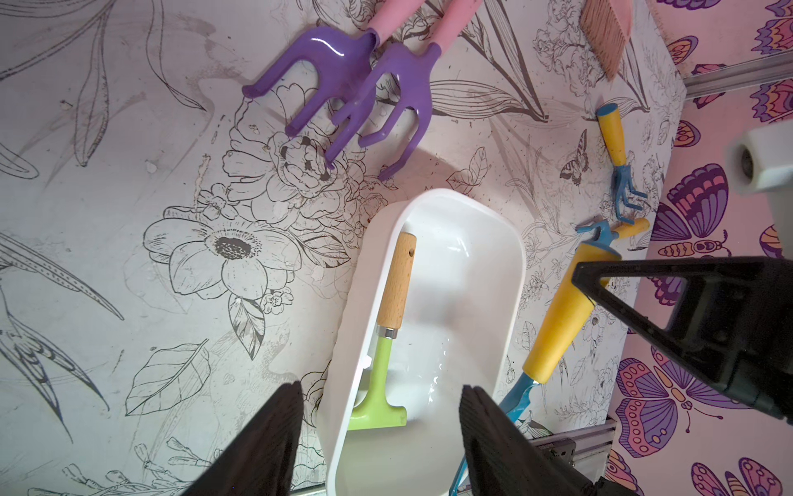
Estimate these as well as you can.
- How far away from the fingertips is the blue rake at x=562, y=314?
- My estimate: 14.5cm.
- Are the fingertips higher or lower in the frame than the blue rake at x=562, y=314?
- In the frame, the fingertips appear lower than the blue rake at x=562, y=314.
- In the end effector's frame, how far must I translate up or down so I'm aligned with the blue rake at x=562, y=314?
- The gripper should go 3.2cm down.
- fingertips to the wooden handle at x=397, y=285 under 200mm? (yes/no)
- yes
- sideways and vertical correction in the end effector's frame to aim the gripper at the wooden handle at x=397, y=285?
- It's 1.2cm right and 5.2cm down.
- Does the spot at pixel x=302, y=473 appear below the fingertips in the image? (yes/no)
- Yes.
